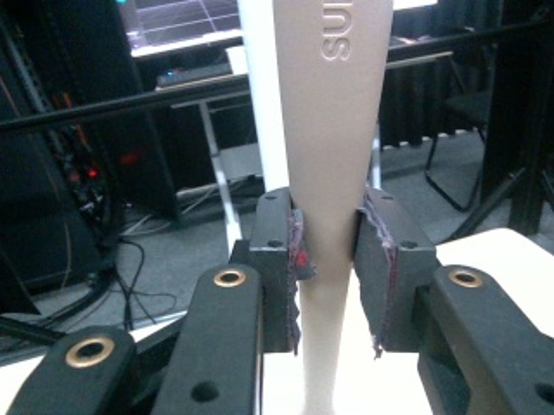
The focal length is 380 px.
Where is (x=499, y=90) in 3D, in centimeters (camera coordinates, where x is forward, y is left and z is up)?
(130.6, -79.5, 41.8)

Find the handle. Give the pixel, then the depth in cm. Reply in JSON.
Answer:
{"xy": [331, 130], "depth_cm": 8.2}

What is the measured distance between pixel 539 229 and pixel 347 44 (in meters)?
1.83

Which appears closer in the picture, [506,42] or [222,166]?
[506,42]

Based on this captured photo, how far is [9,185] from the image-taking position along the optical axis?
1.38 metres

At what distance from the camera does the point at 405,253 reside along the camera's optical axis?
7.5cm

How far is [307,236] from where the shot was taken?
0.326 feet

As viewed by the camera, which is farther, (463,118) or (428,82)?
(428,82)

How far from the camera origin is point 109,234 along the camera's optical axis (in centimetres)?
171.7

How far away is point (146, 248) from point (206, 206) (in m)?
0.40

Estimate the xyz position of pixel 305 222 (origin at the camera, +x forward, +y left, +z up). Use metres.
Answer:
(0.097, -0.007, -0.004)

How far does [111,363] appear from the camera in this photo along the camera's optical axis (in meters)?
0.06

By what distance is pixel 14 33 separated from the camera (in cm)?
148.0

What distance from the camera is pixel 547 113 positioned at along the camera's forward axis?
4.037 feet

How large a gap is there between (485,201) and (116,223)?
1.64m

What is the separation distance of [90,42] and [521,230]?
1.90m

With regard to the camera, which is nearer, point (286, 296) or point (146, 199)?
point (286, 296)

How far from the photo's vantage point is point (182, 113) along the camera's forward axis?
1.94m
